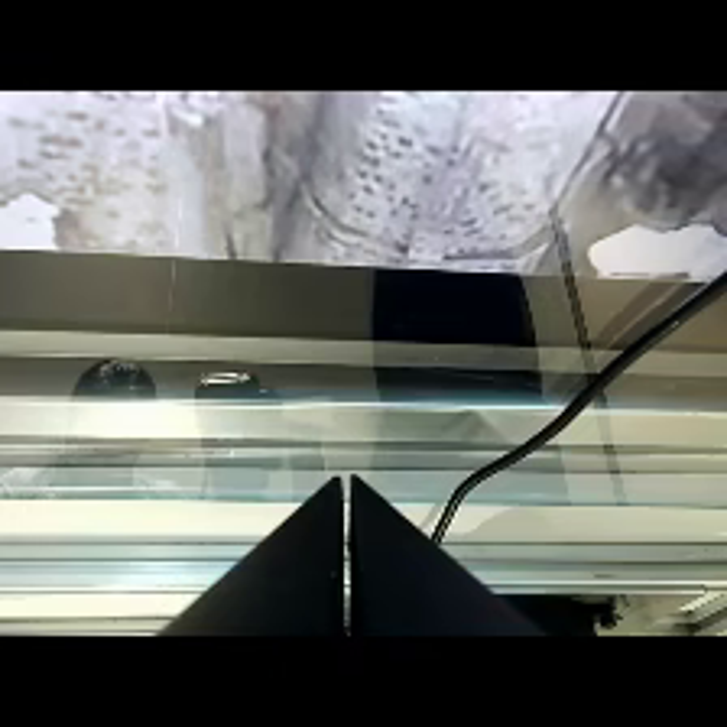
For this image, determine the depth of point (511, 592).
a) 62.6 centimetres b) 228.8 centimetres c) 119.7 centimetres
a

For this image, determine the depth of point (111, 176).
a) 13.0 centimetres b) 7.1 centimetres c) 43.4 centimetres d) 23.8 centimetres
d

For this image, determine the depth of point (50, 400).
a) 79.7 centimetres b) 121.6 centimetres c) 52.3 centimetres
c

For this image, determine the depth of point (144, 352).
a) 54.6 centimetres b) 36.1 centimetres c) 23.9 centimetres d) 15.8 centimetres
a

